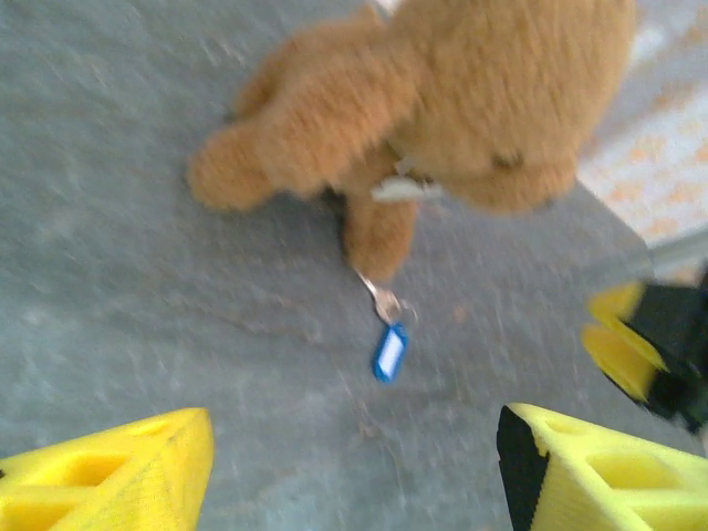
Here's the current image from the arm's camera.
Q1. how much left or right till im lined up with the silver key
Report lengths in millimeters. No need to be exact.
A1. right 22

Q2. how much left or right till im lined up with the blue tag
Report lengths in millimeters. No need to be exact.
A2. right 25

Q3. how much left or right till im lined up with the brown teddy bear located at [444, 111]
Report lengths in millimeters. No need to be exact.
A3. right 35

Q4. Vertical misalignment, gripper frame, to the brown teddy bear: how much and which way? Report lengths in millimeters. No need to be exact.
A4. up 52

